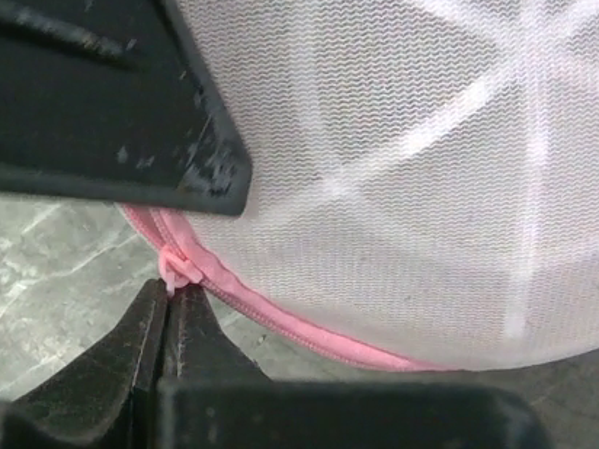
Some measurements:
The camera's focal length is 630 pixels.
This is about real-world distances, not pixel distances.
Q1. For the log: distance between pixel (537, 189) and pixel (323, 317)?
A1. approx 5.3 cm

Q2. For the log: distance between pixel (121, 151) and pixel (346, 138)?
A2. approx 5.1 cm

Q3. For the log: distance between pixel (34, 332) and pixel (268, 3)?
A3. approx 18.4 cm

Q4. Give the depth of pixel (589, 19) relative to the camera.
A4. About 13.2 cm from the camera.

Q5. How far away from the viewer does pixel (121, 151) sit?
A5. 10.0 cm, roughly.

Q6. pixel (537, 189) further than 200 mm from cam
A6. No.

